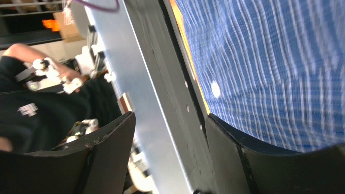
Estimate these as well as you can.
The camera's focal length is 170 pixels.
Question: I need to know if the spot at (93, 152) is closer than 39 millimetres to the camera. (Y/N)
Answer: N.

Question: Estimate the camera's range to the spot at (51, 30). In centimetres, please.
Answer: Approximately 362.6 centimetres.

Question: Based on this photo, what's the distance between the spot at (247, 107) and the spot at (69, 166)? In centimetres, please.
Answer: Approximately 13.3 centimetres.

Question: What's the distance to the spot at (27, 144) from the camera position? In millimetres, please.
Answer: Approximately 841 millimetres.

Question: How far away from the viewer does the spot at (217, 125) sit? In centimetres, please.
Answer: Approximately 11.0 centimetres.

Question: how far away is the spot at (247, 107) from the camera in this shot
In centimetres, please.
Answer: Approximately 14.5 centimetres.

